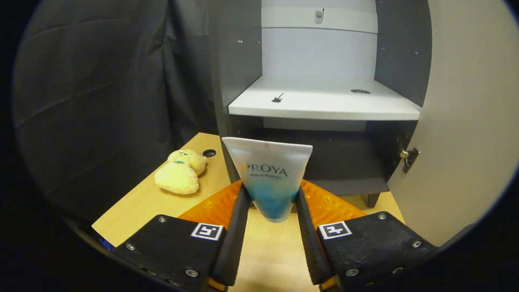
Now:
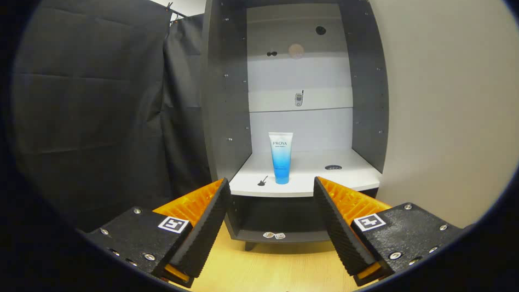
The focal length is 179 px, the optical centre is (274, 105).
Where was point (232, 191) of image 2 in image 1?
[238, 110]
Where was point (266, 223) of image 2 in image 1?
hidden
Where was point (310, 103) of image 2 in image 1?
[331, 22]
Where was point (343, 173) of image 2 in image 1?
[374, 99]
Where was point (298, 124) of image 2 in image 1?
[317, 43]
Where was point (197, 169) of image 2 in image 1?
[200, 105]
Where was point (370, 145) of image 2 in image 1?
[399, 72]
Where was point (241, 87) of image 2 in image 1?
out of view
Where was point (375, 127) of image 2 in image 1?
[406, 50]
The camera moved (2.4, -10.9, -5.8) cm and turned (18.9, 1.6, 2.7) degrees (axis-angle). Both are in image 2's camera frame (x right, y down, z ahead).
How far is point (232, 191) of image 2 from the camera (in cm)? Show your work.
Match in image 1: (238, 110)
Lens distortion: too large to triangulate
Estimated depth ≈ 32.5 cm
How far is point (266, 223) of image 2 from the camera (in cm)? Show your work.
Match in image 1: hidden, so can't triangulate
Estimated depth ≈ 40.8 cm
